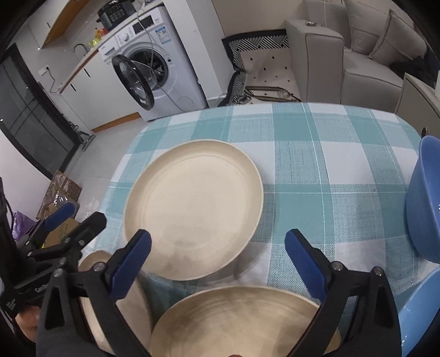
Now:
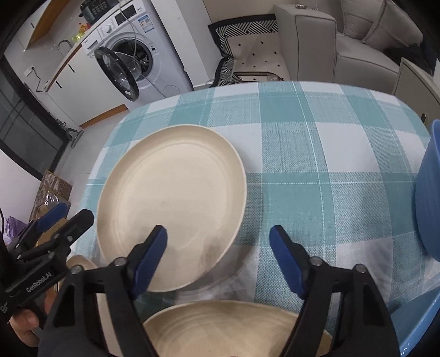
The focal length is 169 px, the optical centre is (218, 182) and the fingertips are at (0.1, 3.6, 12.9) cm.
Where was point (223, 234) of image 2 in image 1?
[242, 234]
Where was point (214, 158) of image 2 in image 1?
[234, 170]
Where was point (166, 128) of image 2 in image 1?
[192, 141]
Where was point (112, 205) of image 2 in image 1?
[138, 207]
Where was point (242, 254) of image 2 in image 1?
[257, 250]
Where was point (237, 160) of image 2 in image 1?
[255, 173]
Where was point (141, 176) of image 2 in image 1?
[167, 183]
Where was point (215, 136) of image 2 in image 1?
[236, 151]
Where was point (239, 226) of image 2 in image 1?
[255, 228]
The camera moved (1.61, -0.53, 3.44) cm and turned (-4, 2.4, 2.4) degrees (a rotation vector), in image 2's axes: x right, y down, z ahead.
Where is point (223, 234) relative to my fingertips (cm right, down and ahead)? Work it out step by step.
In image 1: (242, 234)
Lens distortion: too large to triangulate
Estimated depth ≈ 15.2 cm
Right of the camera = (x − centre x) × depth ÷ focal length = (223 − 218) × 15.2 ÷ 169 = 0.4 cm
Down from the camera = (y − centre y) × depth ÷ focal length = (234 − 182) × 15.2 ÷ 169 = 4.7 cm
From the fingertips = (right, down, depth) − fingertips = (0.4, 4.7, 15.2) − (0.1, 3.6, 12.9) = (0.3, 1.1, 2.3) cm
If I closed now, would that point be between the fingertips? no
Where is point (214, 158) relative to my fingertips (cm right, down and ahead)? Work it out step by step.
In image 1: (234, 170)
Lens distortion: small
Without the rotation = (234, 170) rotated by (4, -2.4, -2.4) degrees = (226, 158)
Shift in x = 226 − 214 = 12 px
Pixels from centre = 226 − 218 = 8 px
Depth = (focal length × move right − pixels from centre × move ahead) ÷ shift = (169 × 1.61 − 8 × 3.44) ÷ 12 = (272.09 − 27.52) ÷ 12 = 244.57 ÷ 12 = 20.4 cm
Right of the camera = (x − centre x) × depth ÷ focal length = (214 − 218) × 20.4 ÷ 169 = -0.5 cm
Down from the camera = (y − centre y) × depth ÷ focal length = (158 − 182) × 20.4 ÷ 169 = -2.9 cm
From the fingertips = (right, down, depth) − fingertips = (-0.5, -2.9, 20.4) − (0.1, 3.6, 12.9) = (-0.6, -6.5, 7.5) cm
If I closed now, would that point be between the fingertips? no
